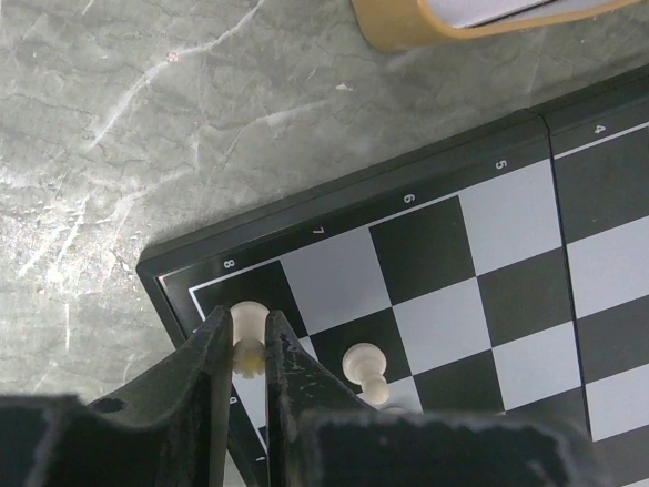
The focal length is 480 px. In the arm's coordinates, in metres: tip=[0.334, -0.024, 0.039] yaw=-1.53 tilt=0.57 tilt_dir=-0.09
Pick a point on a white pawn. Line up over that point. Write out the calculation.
White pawn: pixel (364, 358)
Where the gripper would land: (249, 296)
Error right in the picture ≈ 0.041 m
Error up in the picture ≈ -0.024 m
Picture right, in the arm's axes = (cos(yaw), sin(yaw)) = (cos(-1.53), sin(-1.53)) = (0.041, -0.999)
Picture up, in the arm's axes = (-sin(yaw), cos(yaw)) = (0.999, 0.041)
Move = error right × picture right + error up × picture up = 0.041 × (0.041, -0.999) + (-0.024) × (0.999, 0.041) = (-0.022, -0.042) m
New position = tip + move = (0.334, -0.024) + (-0.022, -0.042) = (0.312, -0.066) m
Length of the move = √((-0.022)² + (-0.042)²) = 0.047 m
Lined up before the move (within 0.02 m)? 0.047 ≥ 0.02, so no
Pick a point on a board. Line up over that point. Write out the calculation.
Board: pixel (525, 254)
Where the gripper would land: (249, 296)
Error right in the picture ≈ 0.097 m
Error up in the picture ≈ 0.014 m
Picture right, in the arm's axes = (cos(yaw), sin(yaw)) = (cos(-1.53), sin(-1.53)) = (0.041, -0.999)
Picture up, in the arm's axes = (-sin(yaw), cos(yaw)) = (0.999, 0.041)
Move = error right × picture right + error up × picture up = 0.097 × (0.041, -0.999) + 0.014 × (0.999, 0.041) = (0.018, -0.096) m
New position = tip + move = (0.334, -0.024) + (0.018, -0.096) = (0.352, -0.120) m
Length of the move = √(0.018² + (-0.096)²) = 0.098 m
Lined up before the move (within 0.02 m)? 0.098 ≥ 0.02, so no
